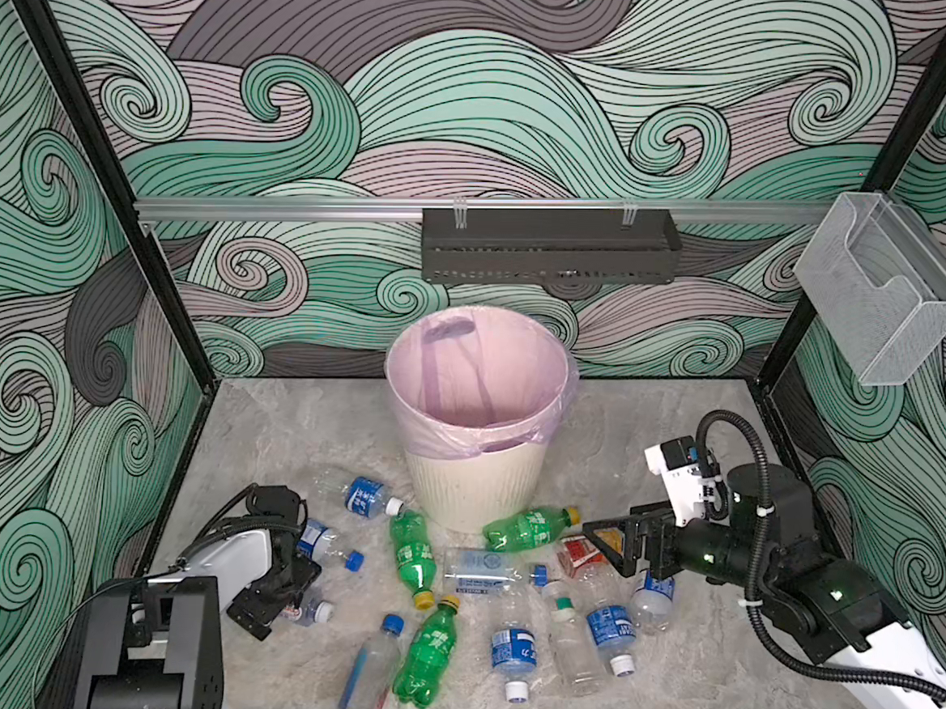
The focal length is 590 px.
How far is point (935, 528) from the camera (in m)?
0.84
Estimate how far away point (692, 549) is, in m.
0.61
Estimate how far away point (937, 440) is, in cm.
84.0
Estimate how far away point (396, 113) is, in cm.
87.1
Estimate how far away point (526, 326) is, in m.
0.92
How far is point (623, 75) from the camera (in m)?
0.83
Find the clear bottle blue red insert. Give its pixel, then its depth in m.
(364, 691), 0.835 m
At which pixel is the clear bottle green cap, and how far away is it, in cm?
(577, 660), 86.9 cm
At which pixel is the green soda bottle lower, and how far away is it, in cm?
(431, 651), 81.6 cm
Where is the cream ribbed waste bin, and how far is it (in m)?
(462, 495), 0.905 m
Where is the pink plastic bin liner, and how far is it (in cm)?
(463, 381), 102.3 cm
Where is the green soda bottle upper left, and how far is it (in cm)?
(407, 526), 98.3 cm
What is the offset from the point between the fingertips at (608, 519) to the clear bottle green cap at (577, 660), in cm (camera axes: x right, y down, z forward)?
-0.8, 23.2, 15.4
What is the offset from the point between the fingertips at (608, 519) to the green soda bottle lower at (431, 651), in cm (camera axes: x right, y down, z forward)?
-22.1, 20.0, 10.1
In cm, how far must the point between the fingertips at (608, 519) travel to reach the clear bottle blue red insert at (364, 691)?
42.8
